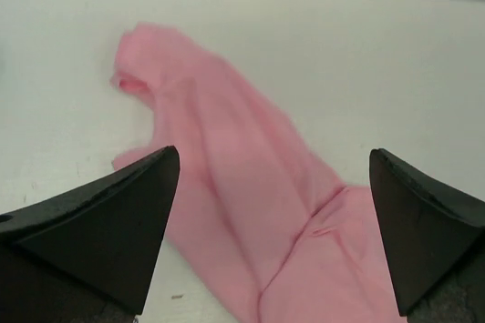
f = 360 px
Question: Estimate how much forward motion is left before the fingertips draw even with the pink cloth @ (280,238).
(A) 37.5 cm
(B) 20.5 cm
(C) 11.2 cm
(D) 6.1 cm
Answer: D

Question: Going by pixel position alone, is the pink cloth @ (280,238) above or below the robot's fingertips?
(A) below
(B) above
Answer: A

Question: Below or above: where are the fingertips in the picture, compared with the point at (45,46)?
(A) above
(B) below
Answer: B

